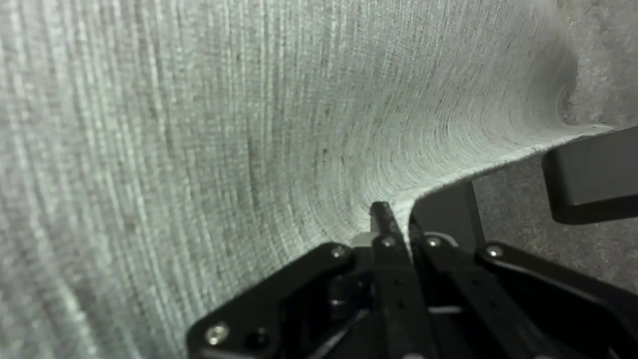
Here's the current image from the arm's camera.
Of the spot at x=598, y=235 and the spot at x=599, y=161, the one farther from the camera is the spot at x=598, y=235.
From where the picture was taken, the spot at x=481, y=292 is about 9.4 centimeters away.
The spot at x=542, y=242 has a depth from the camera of 131.3 centimeters.
